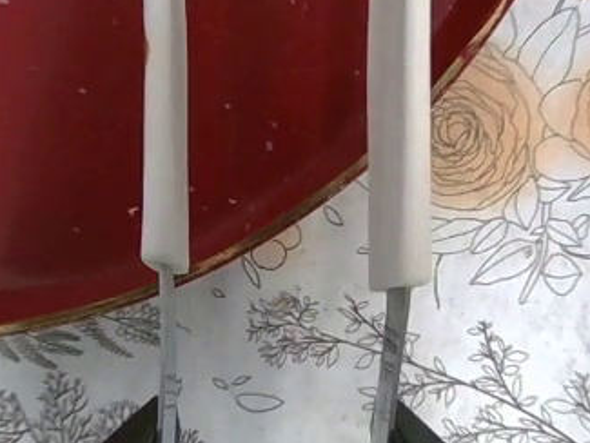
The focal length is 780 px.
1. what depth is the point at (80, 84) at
7.5 inches.
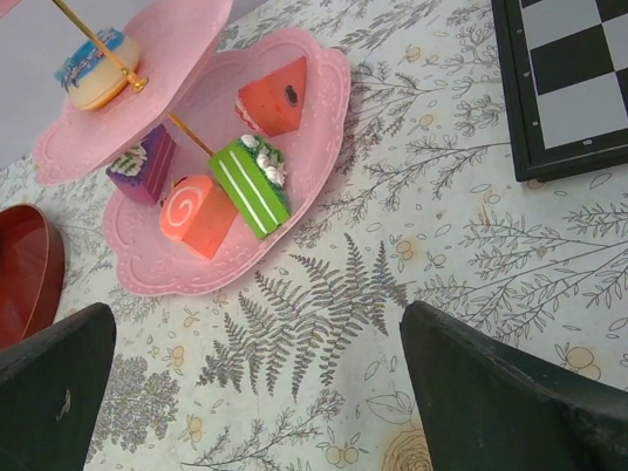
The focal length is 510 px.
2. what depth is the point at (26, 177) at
26.9 inches.
